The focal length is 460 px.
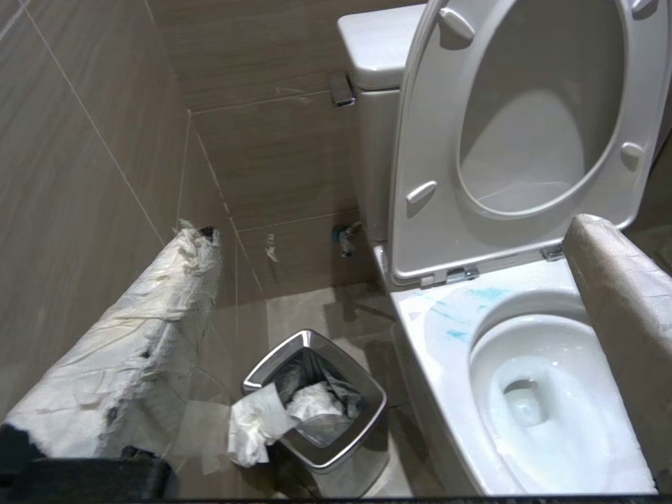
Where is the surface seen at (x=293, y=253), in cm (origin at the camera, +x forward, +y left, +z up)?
(114.6, 10.4, -0.4)

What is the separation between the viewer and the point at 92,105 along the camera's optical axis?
1.420 feet

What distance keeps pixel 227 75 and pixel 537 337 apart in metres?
0.680

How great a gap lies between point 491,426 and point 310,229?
23.74 inches

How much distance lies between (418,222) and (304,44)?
37.0 centimetres

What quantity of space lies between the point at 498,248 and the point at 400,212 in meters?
0.184

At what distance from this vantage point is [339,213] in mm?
1063

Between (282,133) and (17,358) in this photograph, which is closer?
(17,358)

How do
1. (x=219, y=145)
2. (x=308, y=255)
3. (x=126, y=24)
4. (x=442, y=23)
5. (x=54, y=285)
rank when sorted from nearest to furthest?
(x=54, y=285) < (x=442, y=23) < (x=126, y=24) < (x=219, y=145) < (x=308, y=255)

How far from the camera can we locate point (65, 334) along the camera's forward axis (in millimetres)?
323

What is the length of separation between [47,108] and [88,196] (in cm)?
7.5

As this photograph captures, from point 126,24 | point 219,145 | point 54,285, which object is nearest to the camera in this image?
point 54,285

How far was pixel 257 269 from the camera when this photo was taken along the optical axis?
3.839 ft

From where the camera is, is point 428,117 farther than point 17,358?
Yes

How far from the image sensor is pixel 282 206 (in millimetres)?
1025

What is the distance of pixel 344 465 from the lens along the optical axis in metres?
0.754

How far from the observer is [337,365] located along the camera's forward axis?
787 millimetres

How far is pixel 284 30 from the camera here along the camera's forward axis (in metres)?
0.730

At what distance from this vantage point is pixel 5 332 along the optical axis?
26.6 centimetres

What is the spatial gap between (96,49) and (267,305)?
34.50 inches

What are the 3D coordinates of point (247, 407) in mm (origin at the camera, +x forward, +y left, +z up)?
(726, 141, -251)

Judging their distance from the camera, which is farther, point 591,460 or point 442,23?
point 591,460

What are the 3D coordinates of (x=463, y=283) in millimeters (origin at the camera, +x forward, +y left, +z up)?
(708, -203, -50)
